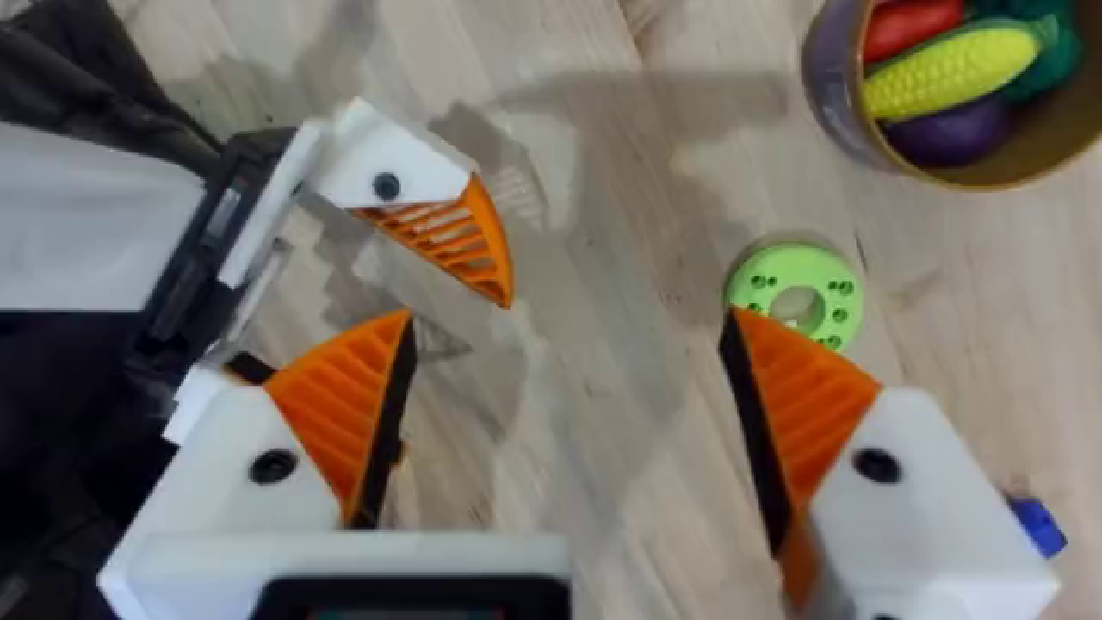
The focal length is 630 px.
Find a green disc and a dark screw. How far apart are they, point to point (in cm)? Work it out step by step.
Green disc: at (794, 283), depth ≈ 41.4 cm
Dark screw: at (272, 465), depth ≈ 13.8 cm
Gap across the image ≈ 22.2 cm
Depth gap = 41.4 - 13.8 = 27.6 cm
Straight-line distance = √(gap across the image² + depth gap²) = √(22.2² + 27.6²) = 35.4 cm
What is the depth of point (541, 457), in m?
0.48
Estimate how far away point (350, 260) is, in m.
0.44
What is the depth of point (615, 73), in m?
0.40
